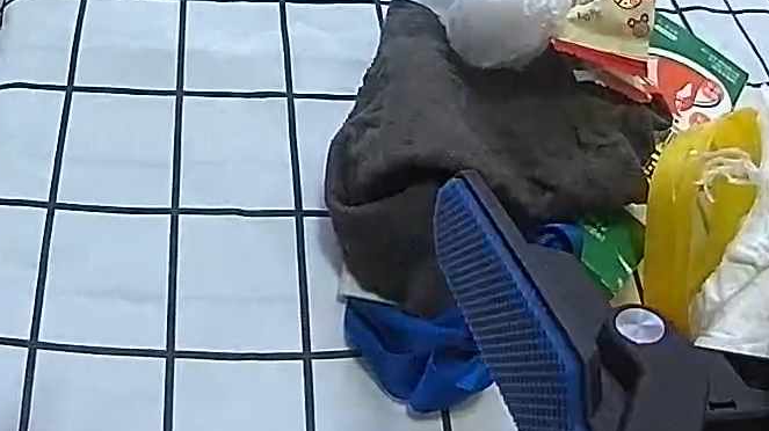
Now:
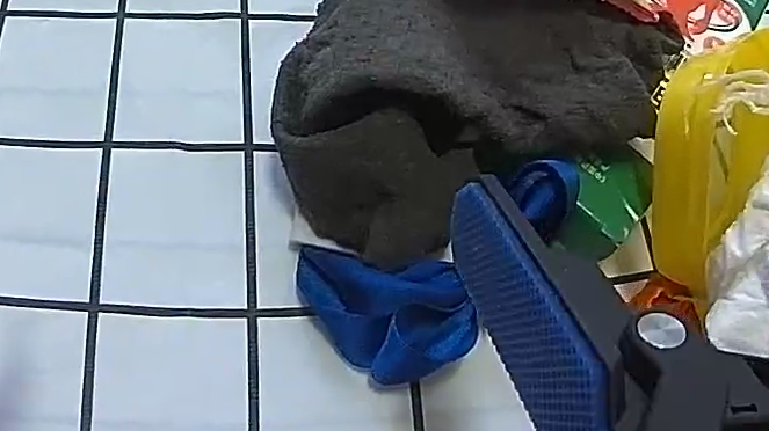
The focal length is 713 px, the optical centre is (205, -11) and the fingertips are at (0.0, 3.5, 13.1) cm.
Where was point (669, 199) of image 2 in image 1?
[658, 253]
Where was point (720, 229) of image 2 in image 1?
[701, 279]
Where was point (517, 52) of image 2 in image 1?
[532, 131]
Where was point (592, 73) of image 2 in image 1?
[594, 149]
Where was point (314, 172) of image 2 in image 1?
[362, 235]
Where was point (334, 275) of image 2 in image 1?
[377, 322]
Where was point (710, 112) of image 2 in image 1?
[694, 183]
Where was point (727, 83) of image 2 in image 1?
[709, 159]
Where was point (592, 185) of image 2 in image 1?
[593, 244]
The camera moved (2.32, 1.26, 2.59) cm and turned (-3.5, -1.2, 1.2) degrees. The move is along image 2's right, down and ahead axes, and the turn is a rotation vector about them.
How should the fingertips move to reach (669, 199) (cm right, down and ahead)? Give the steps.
Same point in image 1: (658, 253)
Lens distortion: too large to triangulate
Estimated depth ≈ 13.8 cm
Right of the camera ≈ 11.1 cm
Down from the camera ≈ 5.0 cm
Offset = (right, down, depth) - fingertips = (11.1, 5.0, 13.8) - (0.0, 3.5, 13.1) = (11.1, 1.5, 0.7) cm
Is that point where the fingertips would close? no
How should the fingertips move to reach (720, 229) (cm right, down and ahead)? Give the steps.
Same point in image 1: (701, 279)
Lens distortion: too large to triangulate
Estimated depth ≈ 12.3 cm
Right of the camera ≈ 11.7 cm
Down from the camera ≈ 5.4 cm
Offset = (right, down, depth) - fingertips = (11.7, 5.4, 12.3) - (0.0, 3.5, 13.1) = (11.7, 1.9, -0.8) cm
Is that point where the fingertips would close? no
